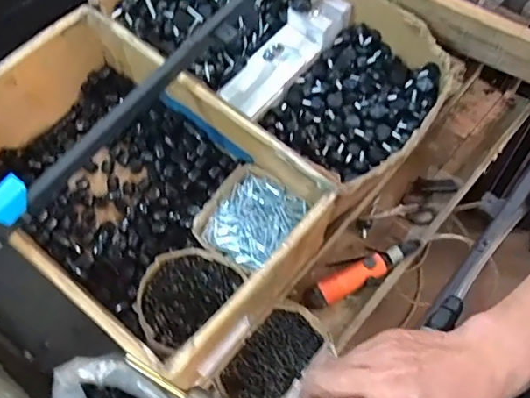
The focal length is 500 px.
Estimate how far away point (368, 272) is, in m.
0.80
